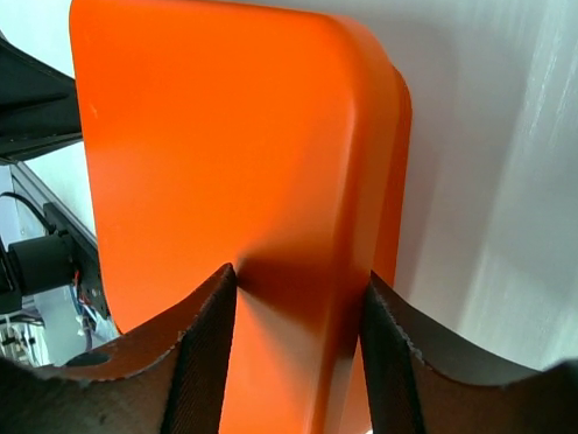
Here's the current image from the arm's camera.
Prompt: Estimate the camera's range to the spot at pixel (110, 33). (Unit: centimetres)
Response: It's roughly 18.2 cm from the lens.

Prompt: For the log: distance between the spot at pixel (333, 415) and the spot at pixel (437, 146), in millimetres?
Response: The distance is about 97 mm.

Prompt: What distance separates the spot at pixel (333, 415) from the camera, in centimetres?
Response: Close to 13.6 cm.

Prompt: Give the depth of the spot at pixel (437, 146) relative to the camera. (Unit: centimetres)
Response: The camera is 16.2 cm from the spot at pixel (437, 146).

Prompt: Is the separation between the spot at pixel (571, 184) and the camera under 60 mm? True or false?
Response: false

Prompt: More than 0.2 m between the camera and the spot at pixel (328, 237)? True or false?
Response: false

